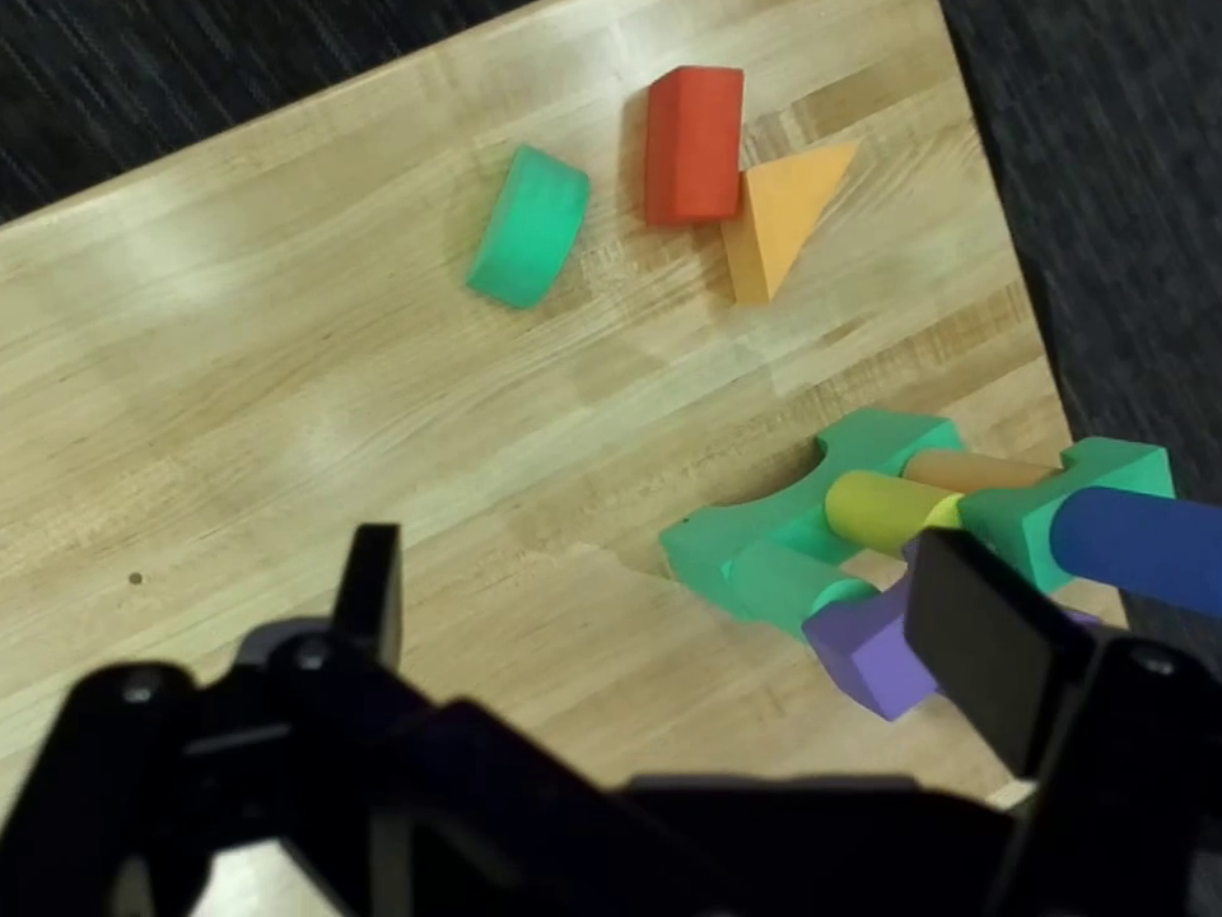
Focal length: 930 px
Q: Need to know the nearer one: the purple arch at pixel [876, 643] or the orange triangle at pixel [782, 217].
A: The purple arch.
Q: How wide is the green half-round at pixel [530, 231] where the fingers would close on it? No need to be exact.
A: Approx. 4 centimeters.
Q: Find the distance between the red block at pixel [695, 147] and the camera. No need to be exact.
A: Approx. 48 centimeters.
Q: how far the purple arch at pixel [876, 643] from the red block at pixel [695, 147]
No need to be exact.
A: Approx. 26 centimeters.
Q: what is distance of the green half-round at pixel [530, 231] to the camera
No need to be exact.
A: Approx. 47 centimeters.
